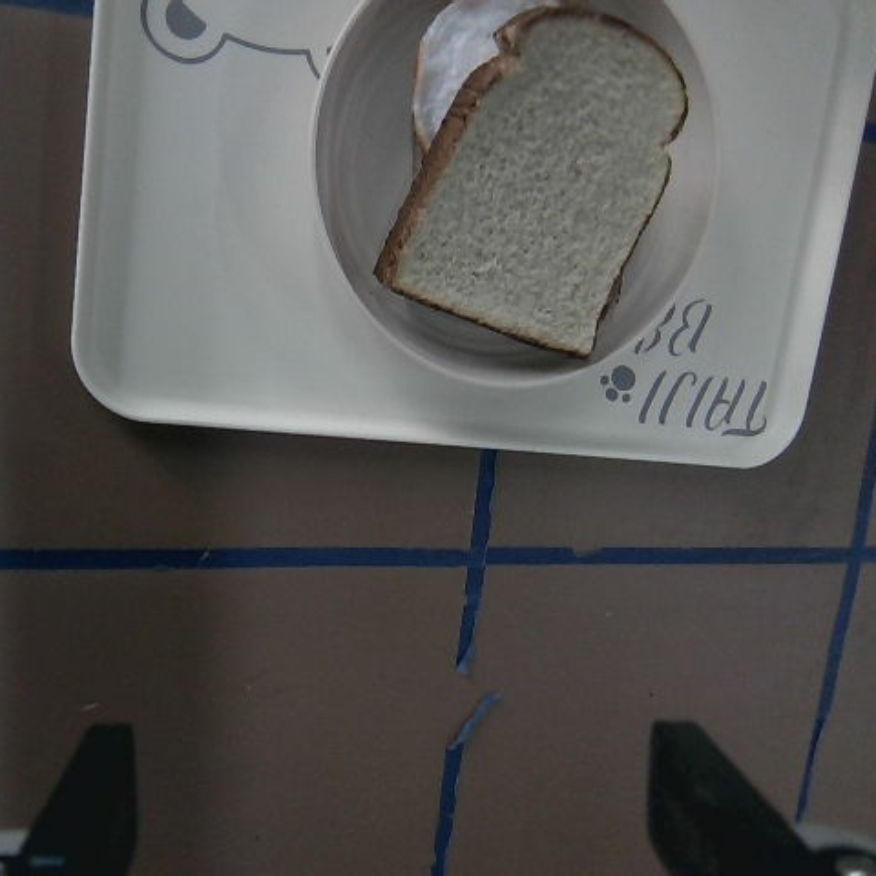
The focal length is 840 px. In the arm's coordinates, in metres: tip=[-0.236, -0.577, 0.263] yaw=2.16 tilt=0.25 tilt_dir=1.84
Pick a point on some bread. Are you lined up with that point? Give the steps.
Bread: at (539, 183)
Where the gripper would land: (214, 462)
Error right in the picture: about 0.113 m
Error up in the picture: about 0.123 m
Picture right, in the arm's axes = (cos(yaw), sin(yaw)) = (cos(2.16), sin(2.16)) = (-0.556, 0.831)
Picture up, in the arm's axes = (-sin(yaw), cos(yaw)) = (-0.831, -0.556)
Move = error right * picture right + error up * picture up = 0.113 * (-0.556, 0.831) + 0.123 * (-0.831, -0.556) = (-0.165, 0.026) m
Target = tip + move = (-0.236, -0.577) + (-0.165, 0.026) = (-0.401, -0.551) m
Distance to move = sqrt((-0.165)^2 + 0.026^2) = 0.167 m
Lined up (within 0.02 m)? 0.167 >= 0.02, so no
